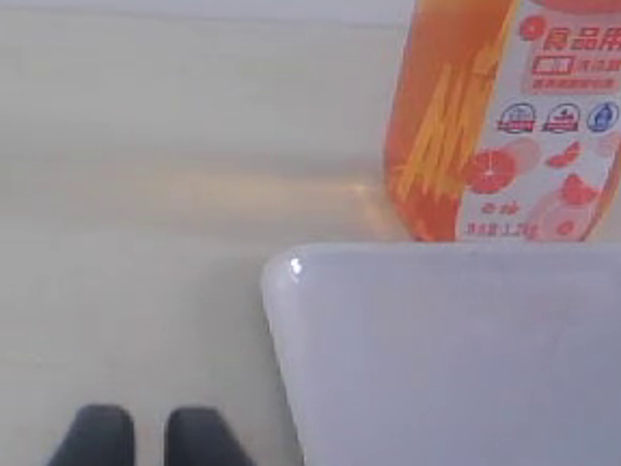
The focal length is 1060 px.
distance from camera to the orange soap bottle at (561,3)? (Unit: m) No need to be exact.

0.42

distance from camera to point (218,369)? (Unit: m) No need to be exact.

0.40

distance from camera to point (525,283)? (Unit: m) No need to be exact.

0.47

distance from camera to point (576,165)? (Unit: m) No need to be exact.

0.47

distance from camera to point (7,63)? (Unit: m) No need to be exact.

0.59

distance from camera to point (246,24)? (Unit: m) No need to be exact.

0.67

